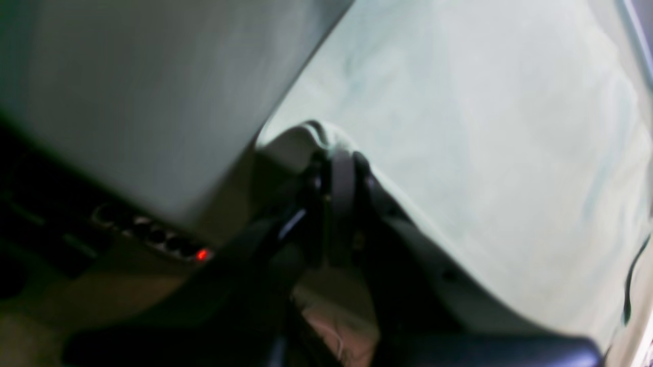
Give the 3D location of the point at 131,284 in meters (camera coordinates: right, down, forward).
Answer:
(-0.567, 0.278, 0.779)

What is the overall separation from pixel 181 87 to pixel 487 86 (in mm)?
270

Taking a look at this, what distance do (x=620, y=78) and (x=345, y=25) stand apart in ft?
1.548

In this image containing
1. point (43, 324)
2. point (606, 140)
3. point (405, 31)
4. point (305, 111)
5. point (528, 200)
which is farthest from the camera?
point (43, 324)

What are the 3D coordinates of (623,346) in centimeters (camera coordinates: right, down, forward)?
(49.1, 27.0, 45.3)

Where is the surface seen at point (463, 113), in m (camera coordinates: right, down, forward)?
(0.123, -0.069, 0.259)

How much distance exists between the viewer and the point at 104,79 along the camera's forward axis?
0.476ft

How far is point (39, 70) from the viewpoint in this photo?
13.4cm

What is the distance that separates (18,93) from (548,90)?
0.452 metres

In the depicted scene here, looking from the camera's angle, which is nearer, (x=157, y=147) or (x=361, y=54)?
(x=157, y=147)

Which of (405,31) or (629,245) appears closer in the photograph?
(405,31)

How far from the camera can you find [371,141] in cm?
21.7

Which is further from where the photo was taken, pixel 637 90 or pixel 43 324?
pixel 43 324

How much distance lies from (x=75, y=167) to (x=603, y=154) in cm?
57.9

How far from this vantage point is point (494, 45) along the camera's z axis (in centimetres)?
27.6

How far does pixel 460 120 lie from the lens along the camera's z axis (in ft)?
0.848

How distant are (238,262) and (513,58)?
34.6 centimetres

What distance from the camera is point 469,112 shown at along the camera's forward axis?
26.3 centimetres

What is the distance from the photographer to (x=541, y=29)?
0.311 m

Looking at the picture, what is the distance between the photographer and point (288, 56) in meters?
0.188

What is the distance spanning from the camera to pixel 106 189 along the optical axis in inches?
5.81

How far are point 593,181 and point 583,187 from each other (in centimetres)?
2.8

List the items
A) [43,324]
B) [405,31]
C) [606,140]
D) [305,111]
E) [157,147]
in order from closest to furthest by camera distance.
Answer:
1. [157,147]
2. [305,111]
3. [405,31]
4. [606,140]
5. [43,324]
